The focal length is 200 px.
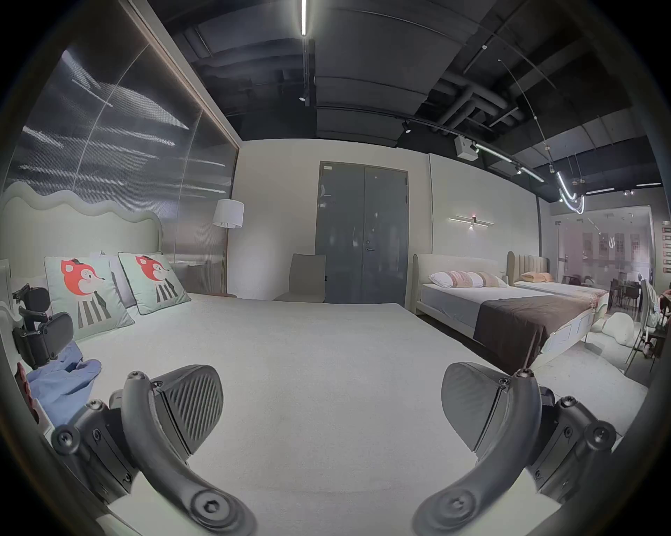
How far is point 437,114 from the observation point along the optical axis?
8.645ft

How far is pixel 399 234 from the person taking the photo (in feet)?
9.795

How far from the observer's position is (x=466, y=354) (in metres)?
0.567

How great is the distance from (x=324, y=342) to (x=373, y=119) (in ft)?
9.415

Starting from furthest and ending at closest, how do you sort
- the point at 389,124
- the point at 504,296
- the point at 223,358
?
the point at 389,124 → the point at 504,296 → the point at 223,358

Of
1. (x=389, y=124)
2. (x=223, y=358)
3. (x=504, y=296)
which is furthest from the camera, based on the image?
(x=389, y=124)

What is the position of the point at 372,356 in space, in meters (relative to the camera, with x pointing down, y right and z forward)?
(0.285, 0.121, 0.602)

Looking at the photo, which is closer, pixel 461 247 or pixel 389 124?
pixel 389 124

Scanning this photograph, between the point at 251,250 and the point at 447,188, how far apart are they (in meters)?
3.437

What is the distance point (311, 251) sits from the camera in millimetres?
2887

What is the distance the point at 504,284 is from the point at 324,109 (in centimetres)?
380.8

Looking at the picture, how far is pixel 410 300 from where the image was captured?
3.024 meters

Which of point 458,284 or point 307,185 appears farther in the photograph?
point 307,185

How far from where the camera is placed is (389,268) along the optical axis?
3.008 metres

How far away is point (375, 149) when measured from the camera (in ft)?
9.411

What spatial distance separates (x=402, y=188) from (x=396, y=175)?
248mm

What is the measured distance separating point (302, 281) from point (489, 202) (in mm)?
3860

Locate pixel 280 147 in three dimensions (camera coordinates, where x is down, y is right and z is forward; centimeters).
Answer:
(-196.4, -88.2, 275.0)

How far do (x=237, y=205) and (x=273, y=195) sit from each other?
2.765 feet

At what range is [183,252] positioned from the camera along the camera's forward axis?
171.7 centimetres

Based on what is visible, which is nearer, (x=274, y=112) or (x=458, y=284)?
(x=458, y=284)

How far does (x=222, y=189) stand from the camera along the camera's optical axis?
8.005 feet

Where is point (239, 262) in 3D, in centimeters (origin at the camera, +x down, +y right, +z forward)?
(-9.8, -142.1, 274.2)
